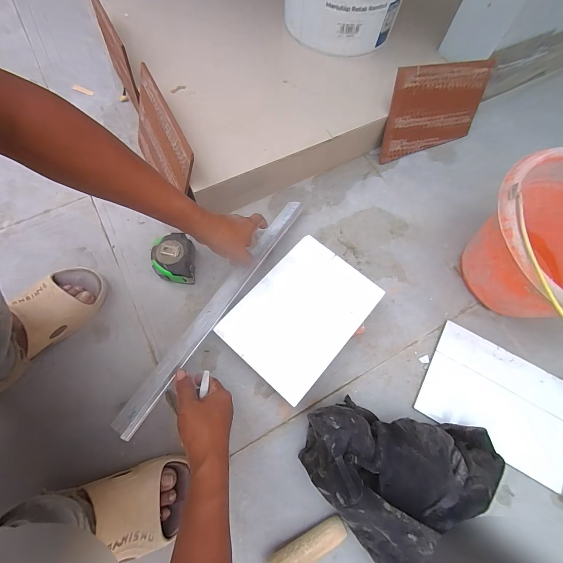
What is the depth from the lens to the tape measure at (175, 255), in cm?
56.3
